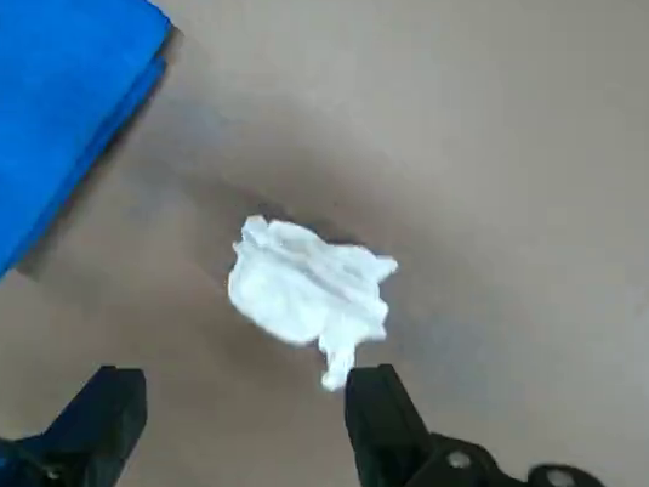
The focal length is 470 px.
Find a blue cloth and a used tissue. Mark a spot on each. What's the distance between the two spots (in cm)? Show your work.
Blue cloth: at (23, 56), depth ≈ 24.6 cm
Used tissue: at (308, 289), depth ≈ 27.4 cm
Difference in the image plane ≈ 19.8 cm
Depth difference = 27.4 - 24.6 = 2.8 cm
Distance = √(difference in the image plane² + depth difference²) = √(19.8² + 2.8²) = 20.0 cm
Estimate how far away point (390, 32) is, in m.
0.25
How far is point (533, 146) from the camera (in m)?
0.26
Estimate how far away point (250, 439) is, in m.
0.31
